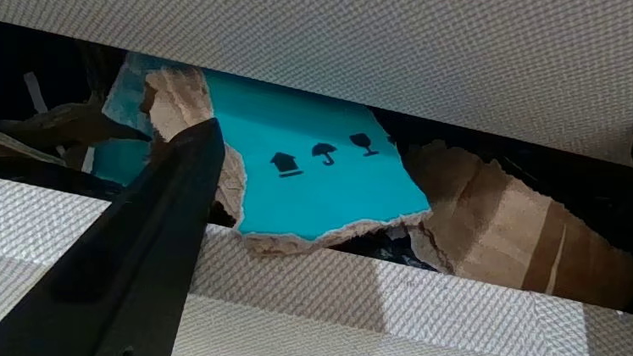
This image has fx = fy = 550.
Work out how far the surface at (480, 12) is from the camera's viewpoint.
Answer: Looks like 11.6cm.
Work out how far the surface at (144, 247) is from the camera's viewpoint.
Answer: Looks like 9.1cm.
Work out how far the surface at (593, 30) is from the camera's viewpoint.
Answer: Looks like 11.3cm.
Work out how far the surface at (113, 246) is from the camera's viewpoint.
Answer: Looks like 9.3cm.
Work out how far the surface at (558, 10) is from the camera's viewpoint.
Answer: Looks like 11.1cm.
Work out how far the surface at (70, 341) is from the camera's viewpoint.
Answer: Looks like 7.7cm.
